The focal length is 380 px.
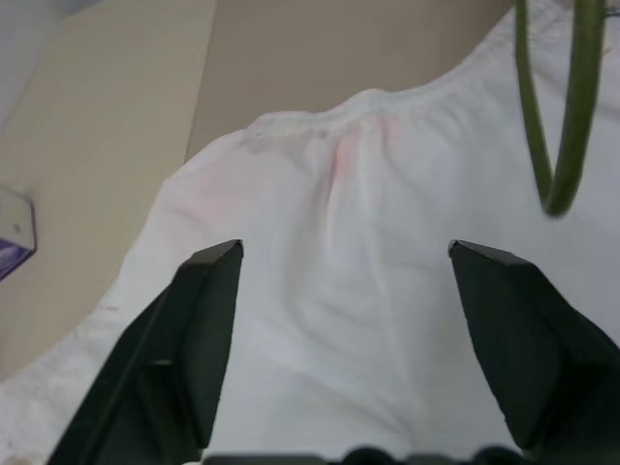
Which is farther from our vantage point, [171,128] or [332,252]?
[171,128]

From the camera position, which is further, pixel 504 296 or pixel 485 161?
pixel 485 161

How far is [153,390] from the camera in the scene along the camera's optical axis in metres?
0.063

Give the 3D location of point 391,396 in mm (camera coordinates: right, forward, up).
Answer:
(42, 192, -82)

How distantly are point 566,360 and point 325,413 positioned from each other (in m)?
0.164

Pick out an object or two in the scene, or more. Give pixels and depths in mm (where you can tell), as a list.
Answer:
- shorts (339, 222): 242 mm
- hanger (575, 131)

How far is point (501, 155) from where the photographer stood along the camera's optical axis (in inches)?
8.87

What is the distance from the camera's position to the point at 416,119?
0.259 m

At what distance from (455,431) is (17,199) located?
498mm

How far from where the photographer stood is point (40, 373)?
0.312 metres

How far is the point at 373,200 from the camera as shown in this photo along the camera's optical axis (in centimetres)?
24.0

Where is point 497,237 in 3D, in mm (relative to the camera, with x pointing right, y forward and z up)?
(102, 206, -2)

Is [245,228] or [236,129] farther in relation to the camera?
[236,129]

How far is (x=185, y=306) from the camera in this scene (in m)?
0.068

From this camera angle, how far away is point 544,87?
0.227m

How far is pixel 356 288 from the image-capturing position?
0.220 metres

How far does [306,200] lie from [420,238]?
7.8cm

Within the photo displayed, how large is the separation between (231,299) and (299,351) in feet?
0.459
